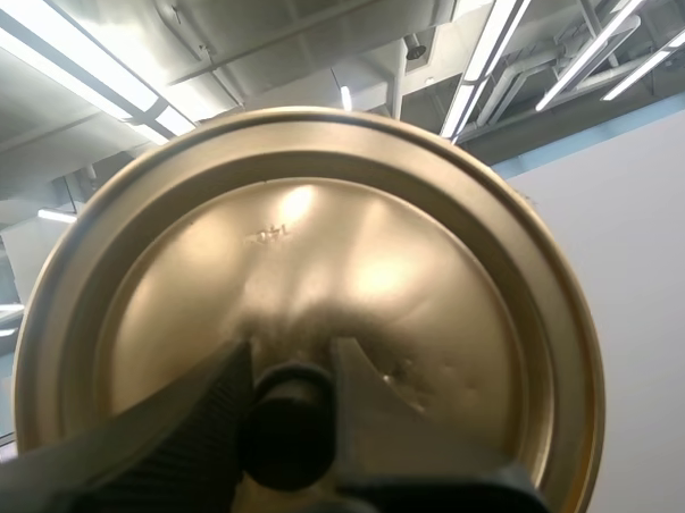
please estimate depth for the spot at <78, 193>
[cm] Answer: 353.7
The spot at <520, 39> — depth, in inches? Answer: 170.1
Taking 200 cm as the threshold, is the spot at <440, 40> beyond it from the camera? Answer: Yep
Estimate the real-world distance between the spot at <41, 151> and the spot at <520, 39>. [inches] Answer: 166.0
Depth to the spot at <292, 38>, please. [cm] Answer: 229.9
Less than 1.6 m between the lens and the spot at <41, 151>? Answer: Nope
